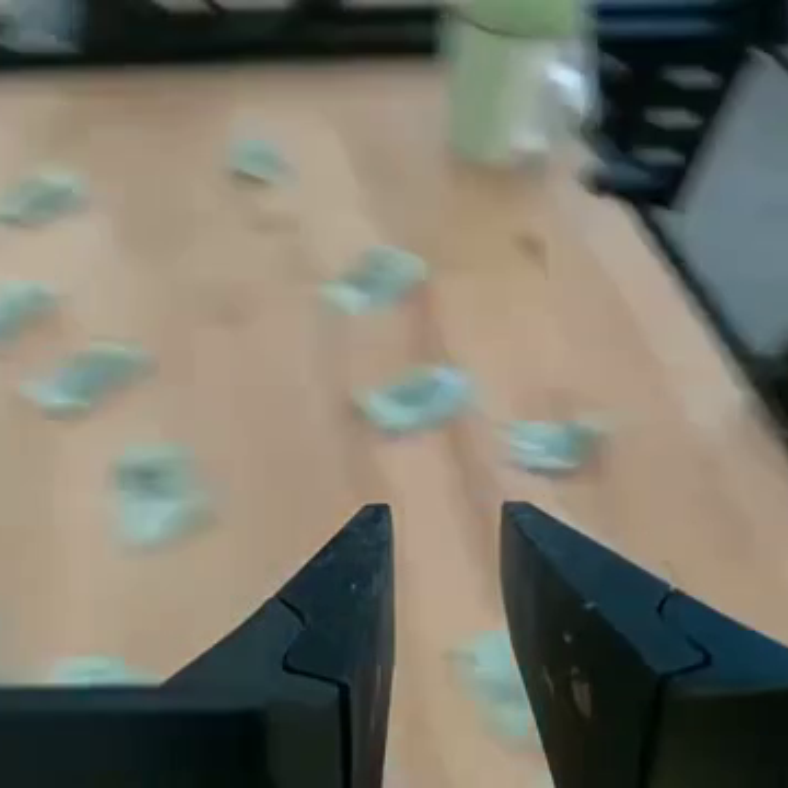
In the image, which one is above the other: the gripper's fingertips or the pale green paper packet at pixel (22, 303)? the pale green paper packet at pixel (22, 303)
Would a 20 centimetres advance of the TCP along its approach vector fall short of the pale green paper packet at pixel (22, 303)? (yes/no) yes
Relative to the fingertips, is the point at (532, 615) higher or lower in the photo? lower
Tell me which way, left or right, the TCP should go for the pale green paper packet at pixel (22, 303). left
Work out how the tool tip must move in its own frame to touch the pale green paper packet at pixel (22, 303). left 22.5 centimetres, down 3.4 centimetres, forward 32.4 centimetres
